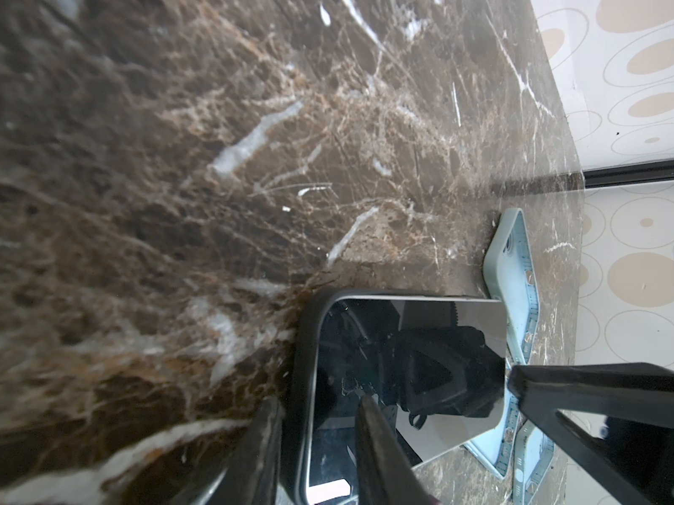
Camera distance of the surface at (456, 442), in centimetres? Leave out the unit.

15.7

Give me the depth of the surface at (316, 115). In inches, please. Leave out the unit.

4.3

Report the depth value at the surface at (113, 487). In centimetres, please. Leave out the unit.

6.6

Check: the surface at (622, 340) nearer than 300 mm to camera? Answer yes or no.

No.

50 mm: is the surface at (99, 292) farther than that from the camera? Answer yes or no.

Yes.

